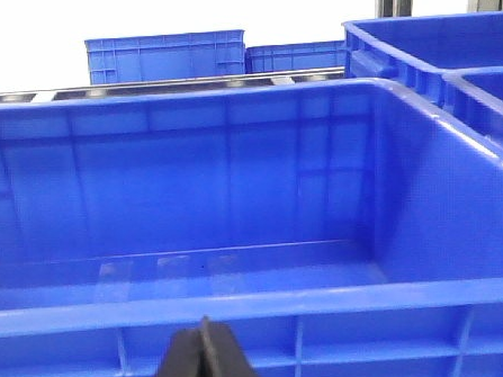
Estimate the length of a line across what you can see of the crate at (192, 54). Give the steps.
True size ≈ 39.3 cm
Edges: (88, 62), (243, 51)
Apparent size = √((243 − 88)² + (62 − 51)²) = 155 px
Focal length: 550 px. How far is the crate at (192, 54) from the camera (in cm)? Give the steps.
Depth = focal length × true size ÷ apparent size = 550 × 39.3 ÷ 155 = 139.5 cm
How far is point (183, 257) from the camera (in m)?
0.532
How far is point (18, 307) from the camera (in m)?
0.477
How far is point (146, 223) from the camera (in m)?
0.525
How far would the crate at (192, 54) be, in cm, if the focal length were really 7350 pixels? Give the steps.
Depth = focal length × true size ÷ apparent size = 7350 × 39.3 ÷ 155 = 1863.6 cm
